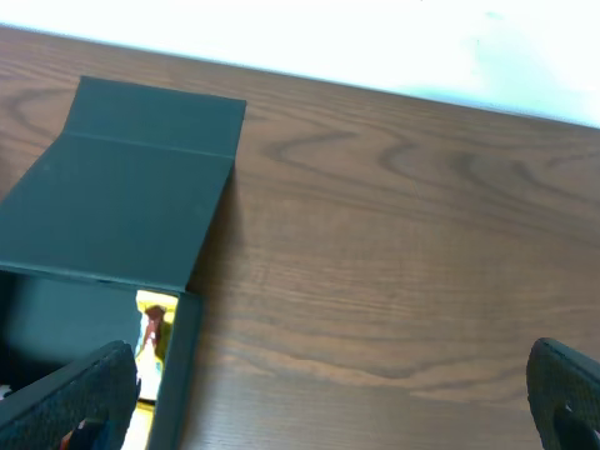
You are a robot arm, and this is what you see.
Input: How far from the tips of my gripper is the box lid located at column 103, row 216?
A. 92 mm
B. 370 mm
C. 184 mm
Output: B
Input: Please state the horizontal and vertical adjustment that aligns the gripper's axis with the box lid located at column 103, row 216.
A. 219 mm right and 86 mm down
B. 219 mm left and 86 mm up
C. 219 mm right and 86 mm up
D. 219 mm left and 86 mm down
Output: D
